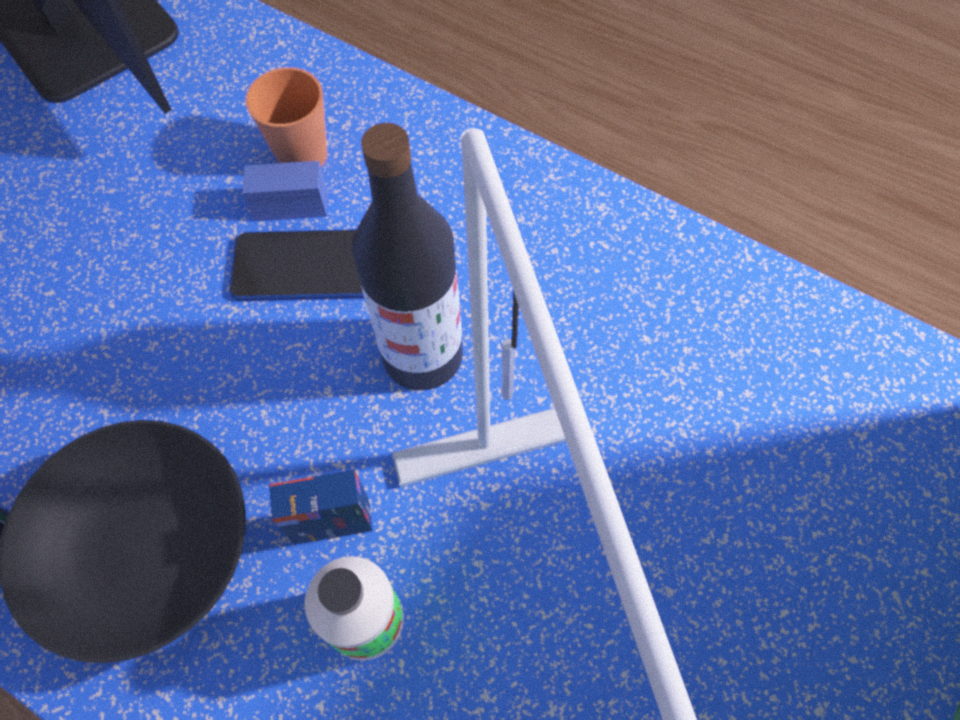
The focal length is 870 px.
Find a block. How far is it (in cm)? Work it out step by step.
Pixel: (285, 191)
Edge pixels: (242, 193), (326, 188)
Size in the image = √((326 - 242)² + (193 - 188)²) = 84 px
Actual size ≈ 8.0 cm
Depth = focal length × actual size / size in the image = 870 × 8.0 / 84 = 82.9 cm
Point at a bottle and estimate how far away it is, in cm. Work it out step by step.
Pixel: (407, 268)
Edge pixels: (357, 269), (453, 243)
Size in the image = √((453 - 357)² + (269 - 243)²) = 99 px
Actual size ≈ 7.2 cm
Depth = focal length × actual size / size in the image = 870 × 7.2 / 99 = 63.3 cm
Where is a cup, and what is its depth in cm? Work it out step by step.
Pixel: (289, 105)
Edge pixels: (282, 68), (289, 162)
Size in the image = √((289 - 282)² + (162 - 68)²) = 94 px
Actual size ≈ 9.0 cm
Depth = focal length × actual size / size in the image = 870 × 9.0 / 94 = 83.3 cm
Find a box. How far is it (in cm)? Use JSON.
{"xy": [321, 507], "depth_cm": 66.2}
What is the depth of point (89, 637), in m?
0.681
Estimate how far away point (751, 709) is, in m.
0.673
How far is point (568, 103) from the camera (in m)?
1.976
